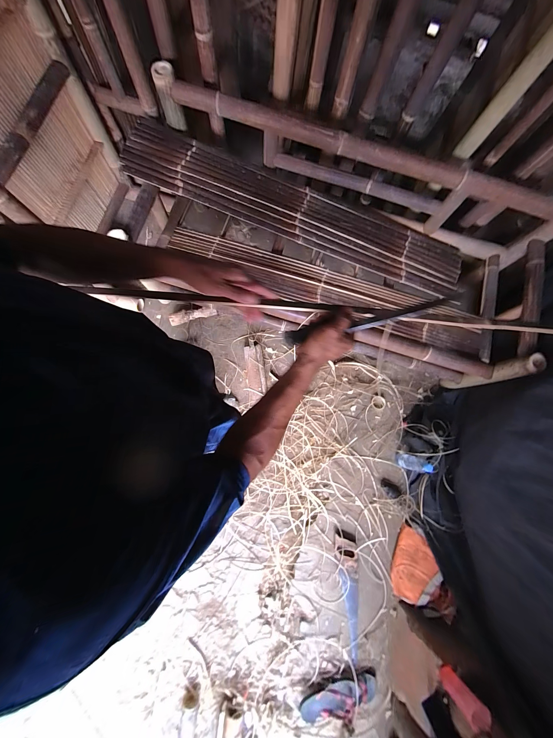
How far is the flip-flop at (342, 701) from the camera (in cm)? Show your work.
Edges: (299, 708), (375, 690)
True size ≈ 33.7 cm
Apparent size = sqrt((375 - 299)^2 + (708 - 690)^2) = 78 px
Focal length ≈ 260 px
Depth = focal length * true size / apparent size = 260 * 33.7 / 78 = 112.3 cm
